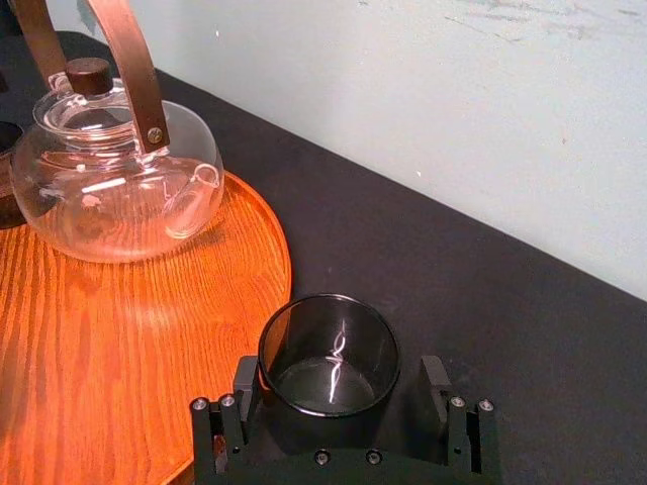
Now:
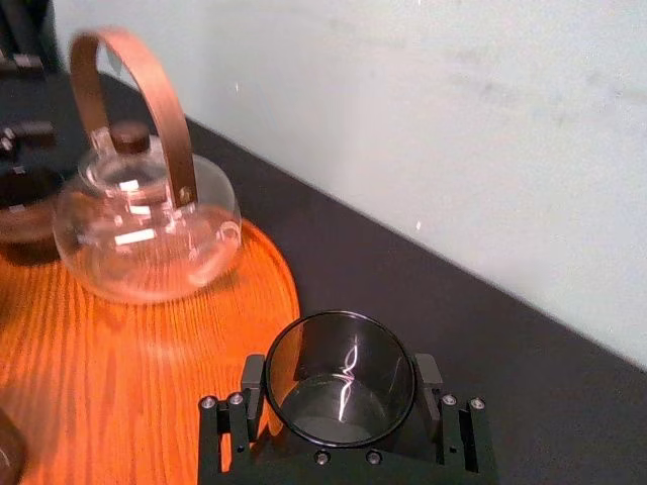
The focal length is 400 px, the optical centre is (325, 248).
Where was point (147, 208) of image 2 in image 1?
[114, 155]
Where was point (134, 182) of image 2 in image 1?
[99, 126]
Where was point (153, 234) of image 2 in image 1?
[122, 183]
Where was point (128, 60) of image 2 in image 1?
out of view
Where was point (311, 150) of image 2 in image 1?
[300, 98]
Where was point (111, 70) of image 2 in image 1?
[83, 25]
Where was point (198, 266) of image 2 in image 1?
[176, 216]
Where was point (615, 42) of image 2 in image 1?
out of view
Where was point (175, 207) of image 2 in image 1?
[144, 152]
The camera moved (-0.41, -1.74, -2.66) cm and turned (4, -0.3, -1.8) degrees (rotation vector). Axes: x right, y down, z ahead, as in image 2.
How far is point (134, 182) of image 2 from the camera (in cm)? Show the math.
Match in image 1: (99, 126)
Lens distortion: small
Corrected for the turn = (99, 126) rotated by (-4, 0.3, 1.8) degrees = (109, 149)
Parallax in y = 149 − 182 = -33 px
Pixels from centre = 149 − 248 = -99 px
Depth = (focal length × move down − pixels from centre × move ahead) / parallax = (400 × (-1.74) − (-99) × (-2.66)) / (-33) = (-696 − 263.34) / (-33) = -959.34 / (-33) = 29.1 cm
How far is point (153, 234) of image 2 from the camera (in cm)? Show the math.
Match in image 1: (122, 183)
Lens distortion: small
Corrected for the turn = (122, 183) rotated by (-4, 0.3, 1.8) degrees = (128, 205)
Parallax in y = 205 − 234 = -29 px
Pixels from centre = 205 − 248 = -43 px
Depth = (focal length × move down − pixels from centre × move ahead) / parallax = (400 × (-1.74) − (-43) × (-2.66)) / (-29) = (-696 − 114.38) / (-29) = -810.38 / (-29) = 27.9 cm
